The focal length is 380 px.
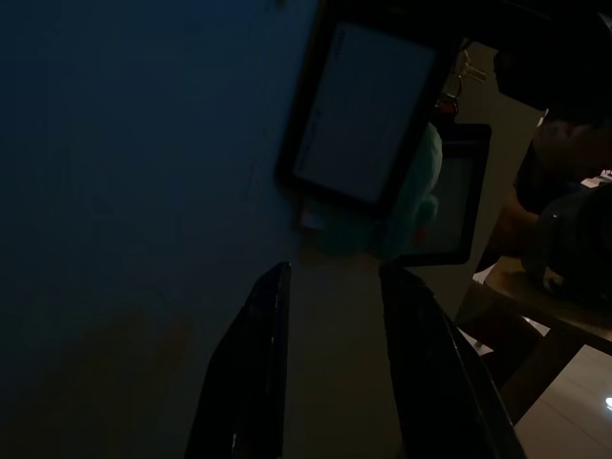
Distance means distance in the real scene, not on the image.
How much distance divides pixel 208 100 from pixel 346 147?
76mm

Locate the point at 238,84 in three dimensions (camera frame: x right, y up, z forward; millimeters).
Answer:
(-32, 70, 184)

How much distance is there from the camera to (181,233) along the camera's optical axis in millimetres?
197

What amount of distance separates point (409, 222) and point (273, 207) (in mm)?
84

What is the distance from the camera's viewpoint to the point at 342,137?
20.8cm

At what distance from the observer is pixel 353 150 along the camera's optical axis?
0.211 metres

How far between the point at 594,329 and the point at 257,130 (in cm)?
45.2

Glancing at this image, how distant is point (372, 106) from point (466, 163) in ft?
0.315

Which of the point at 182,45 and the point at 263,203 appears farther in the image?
the point at 263,203

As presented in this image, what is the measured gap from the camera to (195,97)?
6.86 inches

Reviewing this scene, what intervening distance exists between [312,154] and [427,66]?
0.074 meters

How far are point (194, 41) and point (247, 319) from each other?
134mm

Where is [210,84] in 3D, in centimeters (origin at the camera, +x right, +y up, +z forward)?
(-4.4, 6.7, 17.6)

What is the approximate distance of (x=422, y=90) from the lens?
19.7 cm

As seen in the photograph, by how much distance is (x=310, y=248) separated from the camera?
0.252m

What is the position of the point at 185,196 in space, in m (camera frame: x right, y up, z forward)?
(-0.060, 0.017, 0.191)

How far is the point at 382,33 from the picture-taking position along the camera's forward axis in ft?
0.619

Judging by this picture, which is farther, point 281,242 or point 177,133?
point 281,242

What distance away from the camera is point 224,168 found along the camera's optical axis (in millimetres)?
197

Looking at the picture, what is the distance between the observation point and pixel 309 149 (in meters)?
0.211
